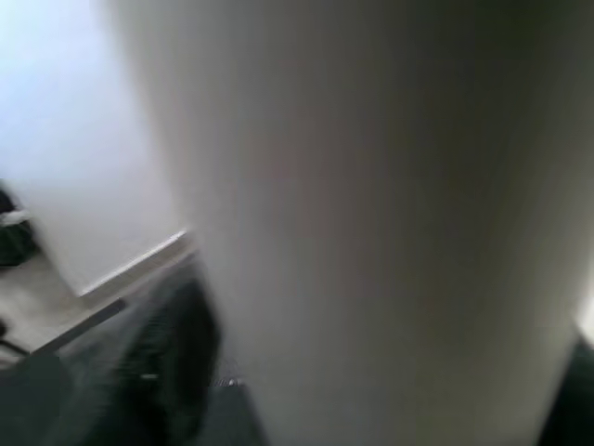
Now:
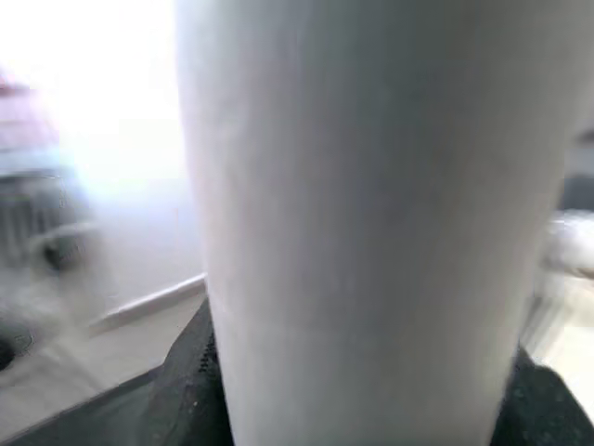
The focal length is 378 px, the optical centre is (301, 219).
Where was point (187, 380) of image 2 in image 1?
moved
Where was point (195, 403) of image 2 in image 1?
moved
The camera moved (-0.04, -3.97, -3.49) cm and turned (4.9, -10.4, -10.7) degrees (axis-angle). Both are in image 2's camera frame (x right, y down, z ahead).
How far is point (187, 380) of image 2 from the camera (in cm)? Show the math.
Same point in image 1: it moved, so can't triangulate
Estimated depth ≈ 6.4 cm
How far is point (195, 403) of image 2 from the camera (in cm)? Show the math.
Same point in image 1: it moved, so can't triangulate
Estimated depth ≈ 6.1 cm
